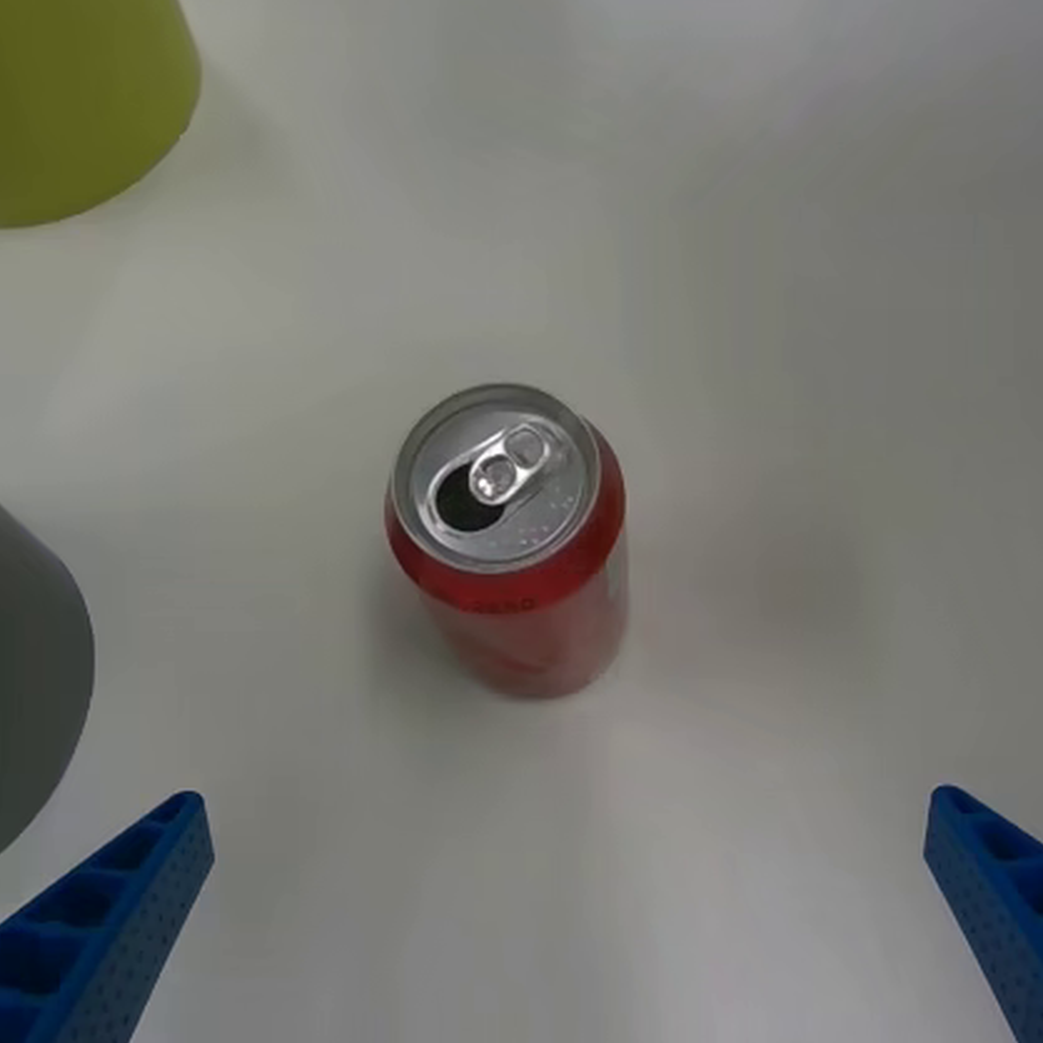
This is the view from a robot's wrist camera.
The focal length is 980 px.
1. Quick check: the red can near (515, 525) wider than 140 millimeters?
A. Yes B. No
B
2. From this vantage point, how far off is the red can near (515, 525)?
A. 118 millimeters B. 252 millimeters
B
